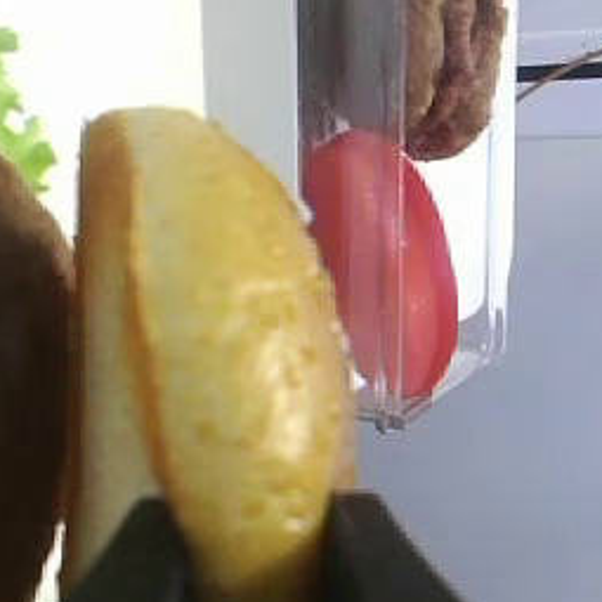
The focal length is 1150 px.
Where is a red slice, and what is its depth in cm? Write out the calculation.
Pixel: (395, 277)
Endpoints: (347, 131), (430, 389)
Size in pixels = √((430 - 347)² + (389 - 131)²) = 271 px
Real size ≈ 7.6 cm
Depth = focal length × real size / size in pixels = 1150 × 7.6 / 271 = 32.3 cm
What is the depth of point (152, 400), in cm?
10.5
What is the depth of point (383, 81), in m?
0.307
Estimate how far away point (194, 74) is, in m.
0.299
